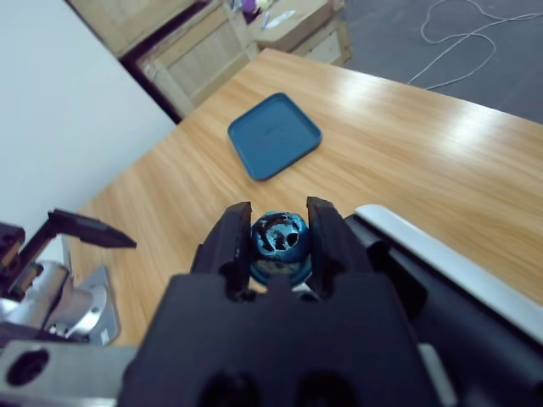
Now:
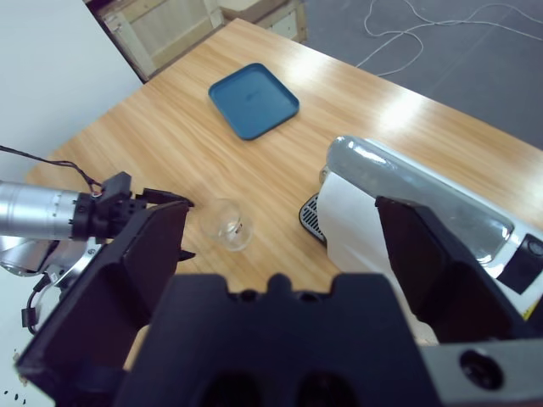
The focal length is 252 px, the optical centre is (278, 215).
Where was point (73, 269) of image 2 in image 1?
[77, 328]
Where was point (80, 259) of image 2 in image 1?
[83, 317]
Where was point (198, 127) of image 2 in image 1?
[215, 168]
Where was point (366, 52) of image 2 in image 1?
[425, 61]
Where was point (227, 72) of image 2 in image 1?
[249, 106]
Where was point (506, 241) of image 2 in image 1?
out of view
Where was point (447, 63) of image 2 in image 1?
[528, 62]
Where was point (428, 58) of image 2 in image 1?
[503, 59]
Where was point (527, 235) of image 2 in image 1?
out of view
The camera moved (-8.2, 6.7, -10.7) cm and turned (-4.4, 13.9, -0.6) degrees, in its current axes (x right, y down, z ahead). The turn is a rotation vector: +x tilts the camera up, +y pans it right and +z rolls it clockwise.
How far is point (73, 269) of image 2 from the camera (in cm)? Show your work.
Same point in image 1: (77, 328)
Lens distortion: small
Corrected for the turn = (77, 328) rotated by (4.4, -13.9, 0.6) degrees = (-40, 330)
Shift in x = -40 - 73 = -113 px
Pixels from centre = -40 - 278 = -318 px
Depth = (focal length × move right - pixels from centre × move ahead) / shift = (252 × (-8.2) - (-318) × (-10.7)) / (-113) = (-2066.4 - 3402.6) / (-113) = -5469 / (-113) = 48.4 cm
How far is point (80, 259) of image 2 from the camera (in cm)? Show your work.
Same point in image 1: (83, 317)
Lens distortion: small
Corrected for the turn = (83, 317) rotated by (4.4, -13.9, 0.6) degrees = (-32, 316)
Shift in x = -32 - 80 = -112 px
Pixels from centre = -32 - 278 = -310 px
Depth = (focal length × move right - pixels from centre × move ahead) / shift = (252 × (-8.2) - (-310) × (-10.7)) / (-112) = (-2066.4 - 3317) / (-112) = -5383.4 / (-112) = 48.1 cm
